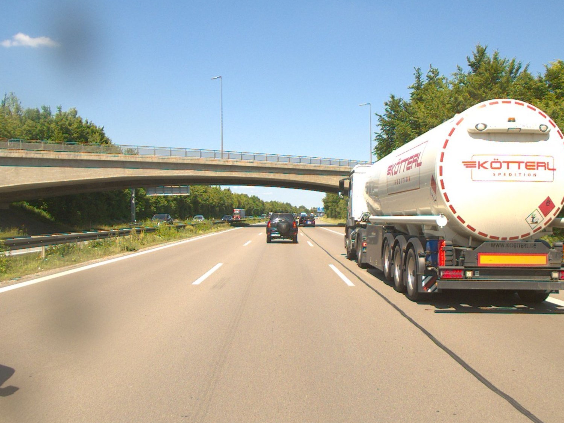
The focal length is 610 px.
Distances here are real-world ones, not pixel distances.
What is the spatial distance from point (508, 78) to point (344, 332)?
136ft

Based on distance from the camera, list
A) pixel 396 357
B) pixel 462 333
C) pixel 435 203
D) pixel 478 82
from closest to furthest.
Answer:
pixel 396 357 < pixel 462 333 < pixel 435 203 < pixel 478 82

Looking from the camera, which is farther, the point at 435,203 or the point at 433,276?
the point at 435,203

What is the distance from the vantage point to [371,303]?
10.9 meters

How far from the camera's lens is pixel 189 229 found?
47.1 meters

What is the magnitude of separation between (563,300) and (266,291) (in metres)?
5.57

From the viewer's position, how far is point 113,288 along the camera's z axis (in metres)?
12.9

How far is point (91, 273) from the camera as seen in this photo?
16172mm

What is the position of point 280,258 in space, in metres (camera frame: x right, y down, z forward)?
(-0.04, 1.64, 22.36)

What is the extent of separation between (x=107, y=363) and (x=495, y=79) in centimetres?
4494

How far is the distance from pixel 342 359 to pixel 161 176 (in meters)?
66.8

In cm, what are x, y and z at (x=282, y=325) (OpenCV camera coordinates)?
(0, 155, 867)

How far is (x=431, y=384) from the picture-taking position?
18.6ft

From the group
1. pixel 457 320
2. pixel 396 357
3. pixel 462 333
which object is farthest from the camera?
pixel 457 320

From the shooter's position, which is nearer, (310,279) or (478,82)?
(310,279)

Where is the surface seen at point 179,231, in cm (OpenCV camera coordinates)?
(-770, 144, 4592)

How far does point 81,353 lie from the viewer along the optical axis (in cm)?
692

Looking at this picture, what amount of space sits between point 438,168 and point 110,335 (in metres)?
5.64

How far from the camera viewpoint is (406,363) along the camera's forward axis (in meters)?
6.46

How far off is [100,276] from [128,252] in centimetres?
979

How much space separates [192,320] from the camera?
9.04 metres

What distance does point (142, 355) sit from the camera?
669 centimetres

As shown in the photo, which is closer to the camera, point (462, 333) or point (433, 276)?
point (462, 333)
